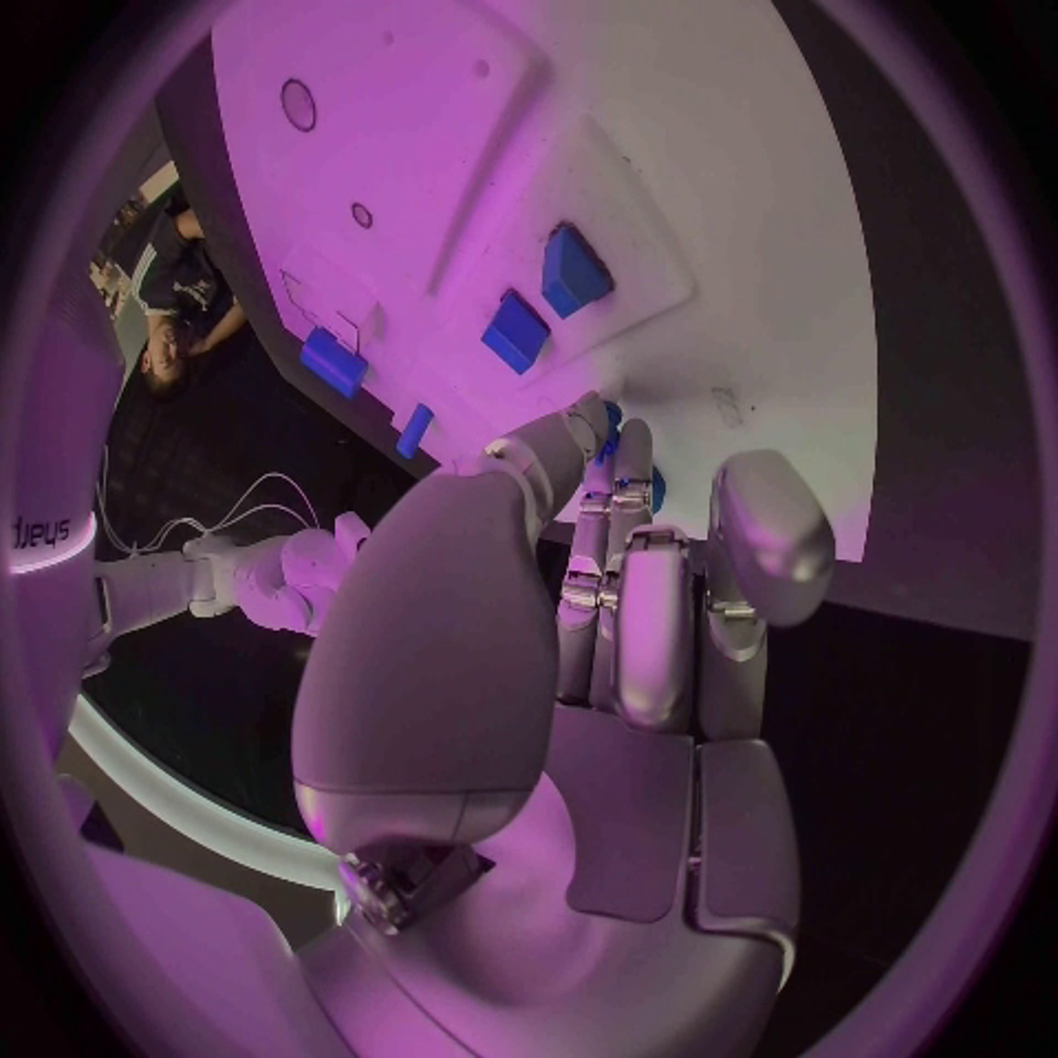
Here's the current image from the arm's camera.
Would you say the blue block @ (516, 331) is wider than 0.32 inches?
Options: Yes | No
Yes
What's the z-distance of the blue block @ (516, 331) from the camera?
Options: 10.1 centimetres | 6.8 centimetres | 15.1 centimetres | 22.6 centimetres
10.1 centimetres
